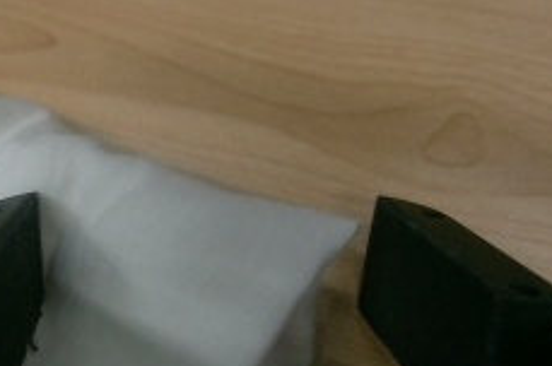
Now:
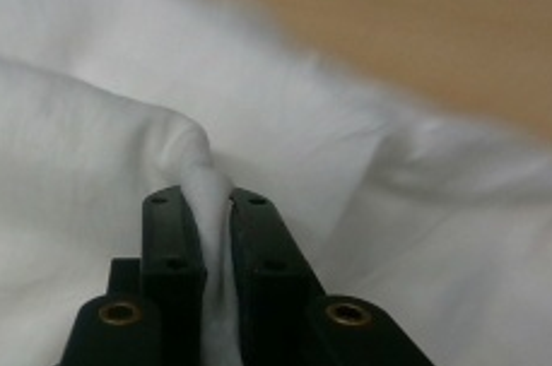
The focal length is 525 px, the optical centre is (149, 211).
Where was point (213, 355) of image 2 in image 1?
moved
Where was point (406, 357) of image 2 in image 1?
on the gripper
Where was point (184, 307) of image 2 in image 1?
on the gripper
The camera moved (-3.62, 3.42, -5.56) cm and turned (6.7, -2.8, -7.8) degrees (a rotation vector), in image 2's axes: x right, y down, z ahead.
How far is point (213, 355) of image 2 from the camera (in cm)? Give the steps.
In image 1: it moved, so can't triangulate
Depth by eye ≈ 8.5 cm
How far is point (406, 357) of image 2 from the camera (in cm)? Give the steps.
In image 1: it moves with the camera, so can't triangulate
Depth by eye ≈ 6.3 cm
